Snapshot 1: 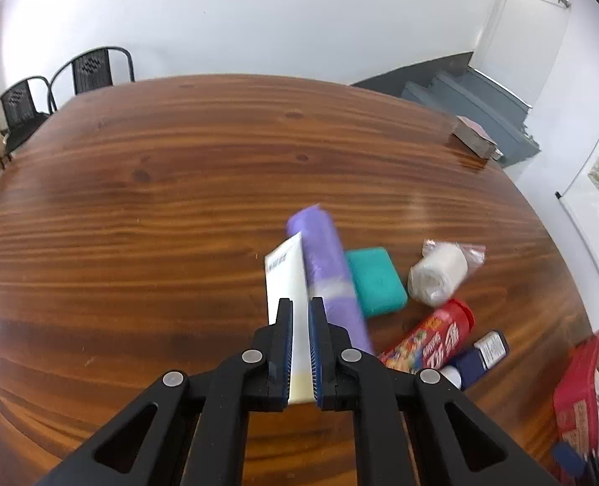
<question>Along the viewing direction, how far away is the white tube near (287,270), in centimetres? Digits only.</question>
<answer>15.0</answer>
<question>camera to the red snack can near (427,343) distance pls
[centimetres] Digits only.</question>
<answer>13.0</answer>
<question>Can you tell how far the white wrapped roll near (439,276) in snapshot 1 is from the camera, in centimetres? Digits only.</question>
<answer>15.8</answer>
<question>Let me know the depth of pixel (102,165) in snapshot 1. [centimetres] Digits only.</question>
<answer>21.3</answer>
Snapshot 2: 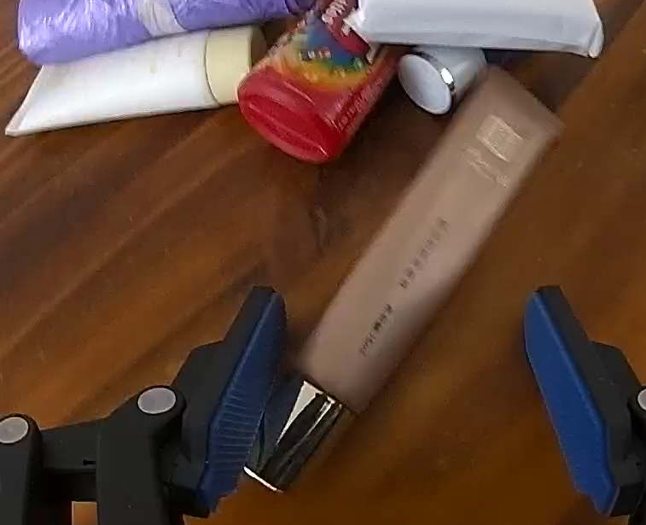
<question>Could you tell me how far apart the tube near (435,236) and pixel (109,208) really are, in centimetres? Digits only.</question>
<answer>10.1</answer>
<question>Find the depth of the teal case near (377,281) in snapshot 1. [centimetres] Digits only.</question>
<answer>16.8</answer>
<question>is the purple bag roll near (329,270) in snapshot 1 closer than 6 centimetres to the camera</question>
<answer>nope</answer>
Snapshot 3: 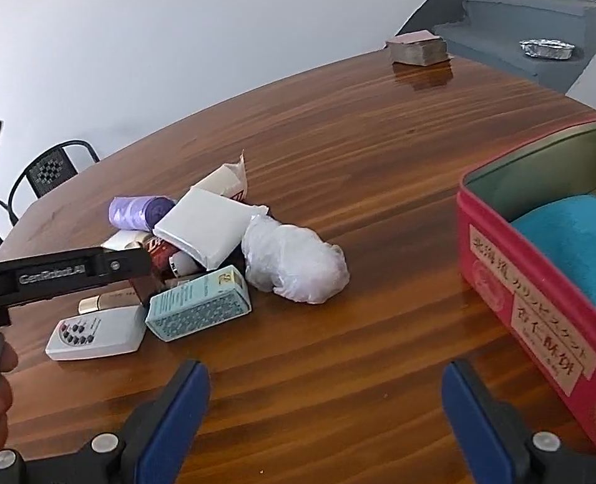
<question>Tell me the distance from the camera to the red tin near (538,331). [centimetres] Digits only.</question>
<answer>13.6</answer>
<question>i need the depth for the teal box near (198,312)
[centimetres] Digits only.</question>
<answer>22.9</answer>
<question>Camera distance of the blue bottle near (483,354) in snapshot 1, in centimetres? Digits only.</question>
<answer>13.7</answer>
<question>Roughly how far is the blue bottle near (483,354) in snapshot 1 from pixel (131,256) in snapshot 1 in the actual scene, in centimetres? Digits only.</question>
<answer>26.9</answer>
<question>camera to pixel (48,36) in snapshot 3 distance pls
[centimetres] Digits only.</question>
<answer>148.7</answer>
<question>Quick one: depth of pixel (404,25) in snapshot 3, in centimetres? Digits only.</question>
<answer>166.8</answer>
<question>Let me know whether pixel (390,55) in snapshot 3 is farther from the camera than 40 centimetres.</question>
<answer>yep</answer>
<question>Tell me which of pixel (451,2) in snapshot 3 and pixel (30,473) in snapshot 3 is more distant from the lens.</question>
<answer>pixel (451,2) in snapshot 3</answer>
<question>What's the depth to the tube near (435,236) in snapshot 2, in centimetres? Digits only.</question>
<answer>12.8</answer>
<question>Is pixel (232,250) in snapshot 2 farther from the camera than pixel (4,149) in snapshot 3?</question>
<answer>nope</answer>
